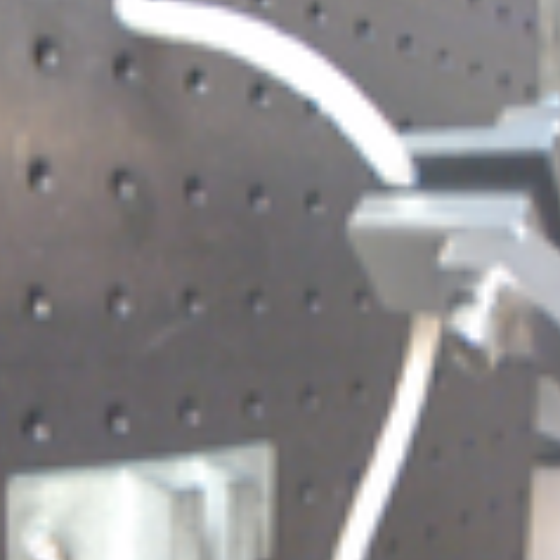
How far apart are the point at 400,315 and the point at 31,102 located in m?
0.155

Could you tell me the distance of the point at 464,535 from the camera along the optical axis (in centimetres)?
31.8

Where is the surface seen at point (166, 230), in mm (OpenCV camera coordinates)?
(-33, -11, 211)

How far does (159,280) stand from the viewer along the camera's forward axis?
21.0cm

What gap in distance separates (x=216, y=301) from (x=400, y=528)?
115 millimetres

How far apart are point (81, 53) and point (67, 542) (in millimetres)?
99

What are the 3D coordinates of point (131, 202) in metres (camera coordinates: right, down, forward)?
(-0.041, -0.016, 0.203)

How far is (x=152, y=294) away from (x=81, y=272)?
0.023 m

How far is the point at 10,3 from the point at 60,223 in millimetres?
45

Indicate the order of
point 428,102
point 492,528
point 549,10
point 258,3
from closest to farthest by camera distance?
1. point 258,3
2. point 428,102
3. point 492,528
4. point 549,10

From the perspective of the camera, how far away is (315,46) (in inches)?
9.80

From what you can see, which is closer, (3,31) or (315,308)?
(3,31)

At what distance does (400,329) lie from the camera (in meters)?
0.282

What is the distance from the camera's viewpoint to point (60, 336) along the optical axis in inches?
7.48

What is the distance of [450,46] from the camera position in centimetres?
30.0

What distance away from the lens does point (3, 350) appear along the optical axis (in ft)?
0.589

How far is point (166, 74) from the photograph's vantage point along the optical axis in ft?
0.687

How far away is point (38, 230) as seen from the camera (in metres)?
0.185

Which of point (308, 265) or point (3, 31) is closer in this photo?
point (3, 31)

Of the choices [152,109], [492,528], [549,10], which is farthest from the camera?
[549,10]

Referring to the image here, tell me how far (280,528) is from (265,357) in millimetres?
44

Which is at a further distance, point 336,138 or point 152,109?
point 336,138

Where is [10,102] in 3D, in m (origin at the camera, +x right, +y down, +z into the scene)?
(-0.068, -0.034, 0.179)
